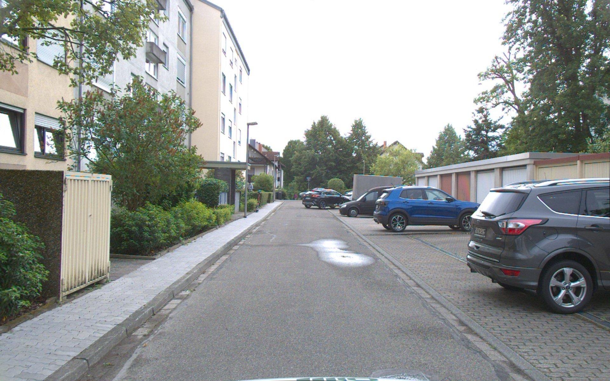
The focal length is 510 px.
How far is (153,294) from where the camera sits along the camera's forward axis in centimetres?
707

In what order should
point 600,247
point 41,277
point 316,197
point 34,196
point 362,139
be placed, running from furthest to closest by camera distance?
point 362,139 → point 316,197 → point 600,247 → point 34,196 → point 41,277

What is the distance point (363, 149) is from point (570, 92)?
1490 inches

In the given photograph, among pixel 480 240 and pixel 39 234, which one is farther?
pixel 480 240

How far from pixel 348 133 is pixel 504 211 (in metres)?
66.9

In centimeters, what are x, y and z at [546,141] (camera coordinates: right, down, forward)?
(1625, -302, 3525)

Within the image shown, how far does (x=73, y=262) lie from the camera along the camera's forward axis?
260 inches

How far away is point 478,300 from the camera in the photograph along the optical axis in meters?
7.26

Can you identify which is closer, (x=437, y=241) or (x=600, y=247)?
(x=600, y=247)

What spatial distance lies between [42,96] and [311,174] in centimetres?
5604

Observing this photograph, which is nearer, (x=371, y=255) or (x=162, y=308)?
(x=162, y=308)

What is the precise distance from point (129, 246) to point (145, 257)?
473 millimetres

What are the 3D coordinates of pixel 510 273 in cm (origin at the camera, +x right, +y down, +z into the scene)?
(270, 110, 690)

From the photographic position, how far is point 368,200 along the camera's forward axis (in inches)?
1198

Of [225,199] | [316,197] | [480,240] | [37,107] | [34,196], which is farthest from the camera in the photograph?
[316,197]

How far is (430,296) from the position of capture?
7.55 meters

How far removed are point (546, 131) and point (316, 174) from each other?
3811cm

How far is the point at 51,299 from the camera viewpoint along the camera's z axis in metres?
6.16

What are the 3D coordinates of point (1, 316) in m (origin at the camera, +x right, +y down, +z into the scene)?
(-3.12, 1.25, 5.19)

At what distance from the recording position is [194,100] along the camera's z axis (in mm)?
35385

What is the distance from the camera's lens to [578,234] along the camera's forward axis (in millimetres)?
6727

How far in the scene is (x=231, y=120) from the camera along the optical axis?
4248cm

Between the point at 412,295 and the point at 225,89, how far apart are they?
110 ft
